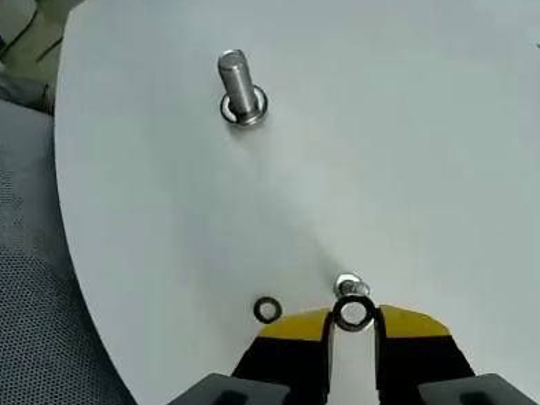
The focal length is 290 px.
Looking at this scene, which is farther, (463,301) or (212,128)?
(212,128)

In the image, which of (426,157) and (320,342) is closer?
(320,342)

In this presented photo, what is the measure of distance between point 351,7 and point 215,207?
0.818 ft

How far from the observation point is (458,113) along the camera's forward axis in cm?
20.7

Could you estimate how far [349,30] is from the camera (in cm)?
24.4

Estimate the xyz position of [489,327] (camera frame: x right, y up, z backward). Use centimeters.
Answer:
(15.9, -10.2, -15.9)

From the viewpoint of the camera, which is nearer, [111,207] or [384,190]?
[384,190]

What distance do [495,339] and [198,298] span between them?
226 mm

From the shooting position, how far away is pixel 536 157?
0.185 metres

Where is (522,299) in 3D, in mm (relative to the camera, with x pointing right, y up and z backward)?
(196, -87, -158)

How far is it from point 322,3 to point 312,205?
0.744ft

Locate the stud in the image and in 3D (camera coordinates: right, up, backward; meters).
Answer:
[346,287], at (0.049, -0.057, -0.181)

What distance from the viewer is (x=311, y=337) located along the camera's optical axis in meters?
0.087

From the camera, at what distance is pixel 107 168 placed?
0.237 meters

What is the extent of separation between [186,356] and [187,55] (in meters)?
0.266

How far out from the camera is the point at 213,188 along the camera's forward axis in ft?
0.711

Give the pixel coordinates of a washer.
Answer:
(353, 315)

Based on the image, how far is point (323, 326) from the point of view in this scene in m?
0.094

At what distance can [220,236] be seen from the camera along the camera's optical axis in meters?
0.207
